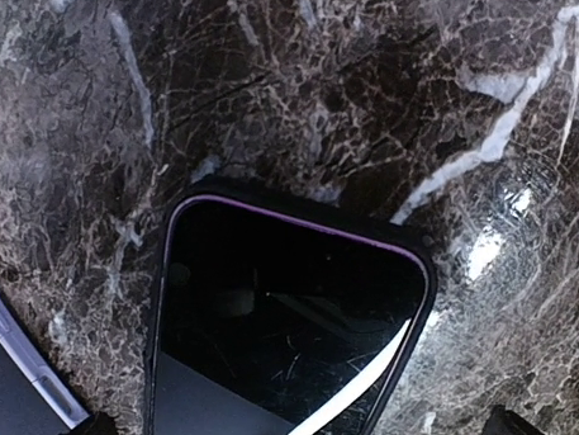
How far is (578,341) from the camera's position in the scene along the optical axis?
12.1 centimetres

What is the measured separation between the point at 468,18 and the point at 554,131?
0.039m

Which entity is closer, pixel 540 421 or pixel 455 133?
pixel 455 133

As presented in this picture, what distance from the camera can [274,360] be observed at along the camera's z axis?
12.2cm

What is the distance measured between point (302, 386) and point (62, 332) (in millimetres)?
94

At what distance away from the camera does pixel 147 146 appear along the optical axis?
12.0cm

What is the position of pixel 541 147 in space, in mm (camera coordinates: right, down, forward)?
(69, -19, 105)

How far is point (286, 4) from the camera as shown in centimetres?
10.3

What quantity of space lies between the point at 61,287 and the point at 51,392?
1.81 inches

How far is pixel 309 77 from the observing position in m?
0.109

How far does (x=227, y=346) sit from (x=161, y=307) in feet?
0.073

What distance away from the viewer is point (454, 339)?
0.126 meters

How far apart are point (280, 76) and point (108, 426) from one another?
0.324ft

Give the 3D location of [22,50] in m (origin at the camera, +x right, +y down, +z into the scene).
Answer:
(-0.087, -0.054, 0.116)

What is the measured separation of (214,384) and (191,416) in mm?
19

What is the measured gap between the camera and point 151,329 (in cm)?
12.5

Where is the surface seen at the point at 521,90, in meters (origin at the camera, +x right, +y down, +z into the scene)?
(0.062, -0.034, 0.101)

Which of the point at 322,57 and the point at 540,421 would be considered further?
the point at 540,421

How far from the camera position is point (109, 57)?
0.372 ft

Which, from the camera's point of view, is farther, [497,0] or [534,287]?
[534,287]

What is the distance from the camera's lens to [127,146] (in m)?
0.121
